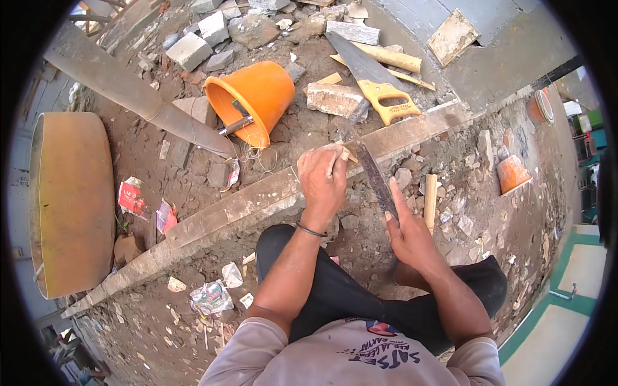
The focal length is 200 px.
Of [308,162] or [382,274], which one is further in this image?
[382,274]

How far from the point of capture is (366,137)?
1.297 ft

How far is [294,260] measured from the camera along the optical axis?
13.64 inches

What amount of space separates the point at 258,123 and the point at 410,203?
0.648 m

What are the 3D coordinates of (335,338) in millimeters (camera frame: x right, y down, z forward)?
(43, 261, 299)

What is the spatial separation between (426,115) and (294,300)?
0.512 meters

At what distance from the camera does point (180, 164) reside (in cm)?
58.6

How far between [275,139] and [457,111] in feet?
1.810

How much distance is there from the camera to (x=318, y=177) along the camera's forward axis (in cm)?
31.7

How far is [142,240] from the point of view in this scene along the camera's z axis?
22.30 inches

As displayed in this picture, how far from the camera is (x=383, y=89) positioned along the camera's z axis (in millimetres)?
445

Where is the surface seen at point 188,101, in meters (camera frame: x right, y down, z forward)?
(-0.399, -0.314, 0.492)

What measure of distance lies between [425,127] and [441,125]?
57mm

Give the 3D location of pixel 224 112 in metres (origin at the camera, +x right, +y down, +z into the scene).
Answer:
(-0.278, -0.271, 0.540)

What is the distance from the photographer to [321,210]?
337mm

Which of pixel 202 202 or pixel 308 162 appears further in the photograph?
pixel 202 202

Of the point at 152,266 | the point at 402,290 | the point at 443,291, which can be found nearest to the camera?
the point at 443,291

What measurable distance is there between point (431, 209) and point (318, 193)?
2.076 ft

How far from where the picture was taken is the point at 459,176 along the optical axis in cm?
75.3

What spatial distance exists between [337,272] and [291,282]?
132mm

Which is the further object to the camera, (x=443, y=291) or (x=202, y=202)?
(x=202, y=202)

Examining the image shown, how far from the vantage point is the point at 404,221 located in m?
0.308

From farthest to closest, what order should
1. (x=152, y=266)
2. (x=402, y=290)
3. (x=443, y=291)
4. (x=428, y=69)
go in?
(x=402, y=290) → (x=428, y=69) → (x=152, y=266) → (x=443, y=291)
